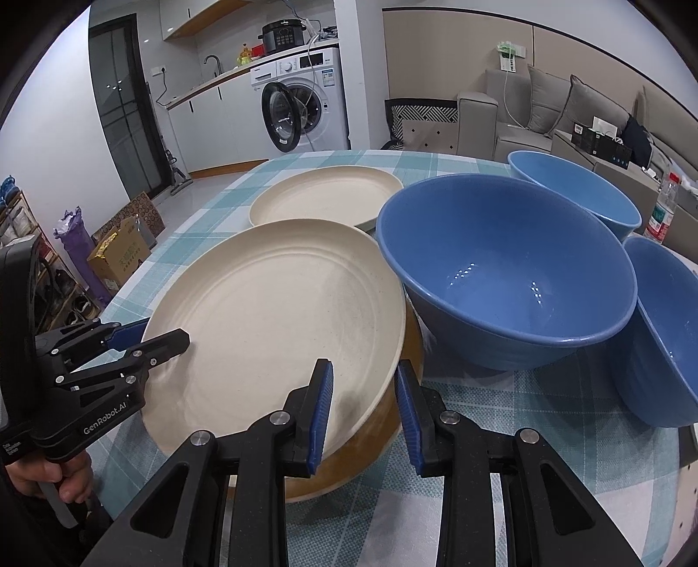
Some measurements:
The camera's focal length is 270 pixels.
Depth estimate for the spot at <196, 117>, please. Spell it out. one hundred fifty-seven centimetres
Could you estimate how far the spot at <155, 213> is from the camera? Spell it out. one hundred thirty-three centimetres
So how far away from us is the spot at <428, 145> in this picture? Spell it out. one hundred seventy-seven centimetres
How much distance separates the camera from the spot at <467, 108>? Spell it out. eighty-nine centimetres
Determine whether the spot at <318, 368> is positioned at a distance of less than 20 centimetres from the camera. yes
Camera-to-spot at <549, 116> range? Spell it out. ninety-nine centimetres
